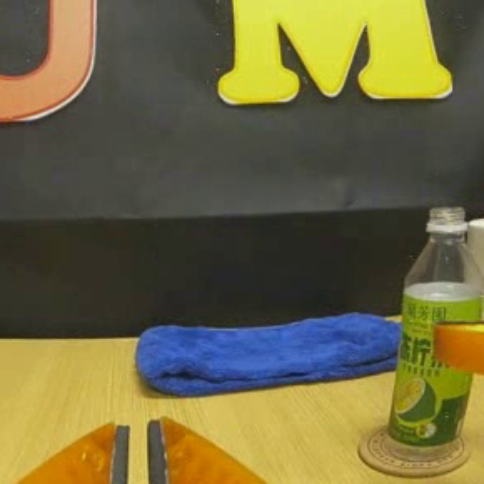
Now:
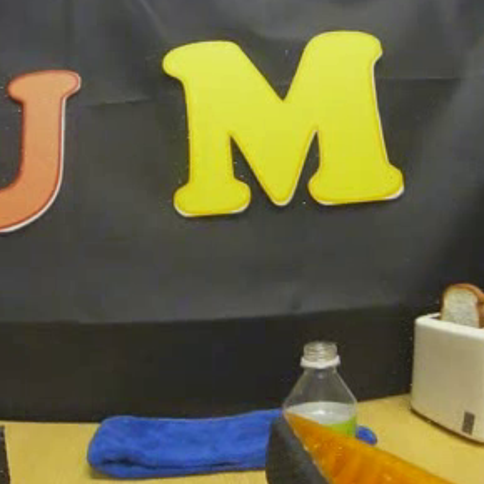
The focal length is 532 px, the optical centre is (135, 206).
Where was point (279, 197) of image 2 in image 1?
[329, 88]
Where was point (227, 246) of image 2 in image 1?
[274, 137]
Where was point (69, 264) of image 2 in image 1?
[101, 156]
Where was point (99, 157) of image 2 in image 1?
[134, 42]
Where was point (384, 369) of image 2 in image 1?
hidden
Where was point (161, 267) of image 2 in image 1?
[203, 158]
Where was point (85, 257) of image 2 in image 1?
[120, 149]
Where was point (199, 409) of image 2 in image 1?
[242, 317]
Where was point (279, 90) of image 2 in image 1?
out of view
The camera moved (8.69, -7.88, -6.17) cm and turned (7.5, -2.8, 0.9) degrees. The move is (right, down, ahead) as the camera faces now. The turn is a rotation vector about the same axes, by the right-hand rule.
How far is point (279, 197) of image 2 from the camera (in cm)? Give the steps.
Same point in image 1: (329, 88)
Lens distortion: too large to triangulate
Depth by eye ≈ 73.2 cm
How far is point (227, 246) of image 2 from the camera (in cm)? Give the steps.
Same point in image 1: (274, 137)
Lens distortion: too large to triangulate
Depth by eye ≈ 73.5 cm
